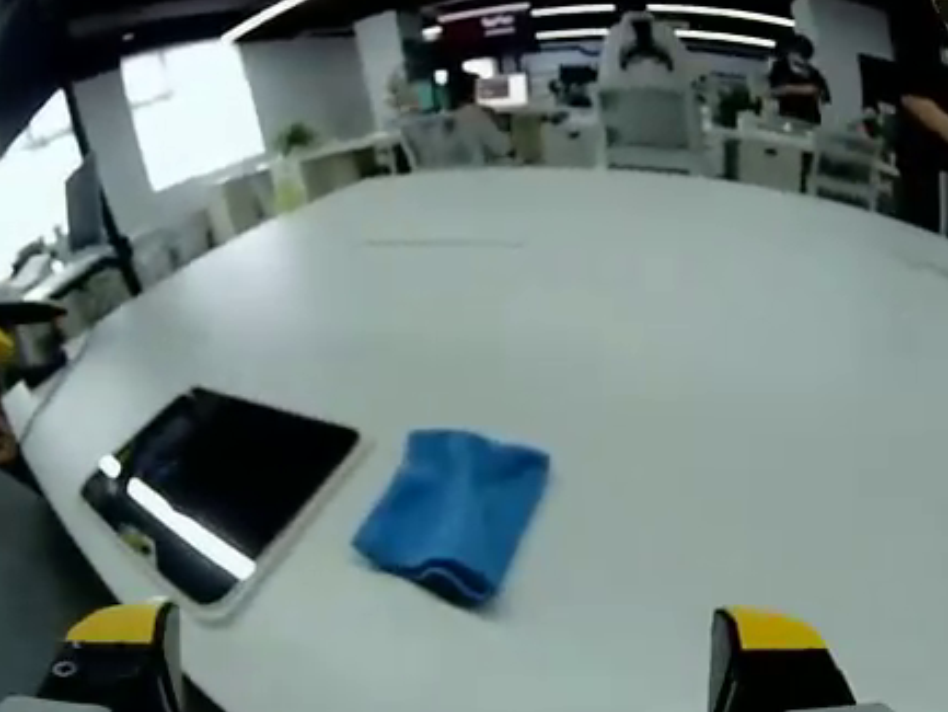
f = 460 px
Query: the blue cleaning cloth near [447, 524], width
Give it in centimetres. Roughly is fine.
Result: 8
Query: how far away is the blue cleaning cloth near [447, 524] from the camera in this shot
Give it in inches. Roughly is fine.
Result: 9
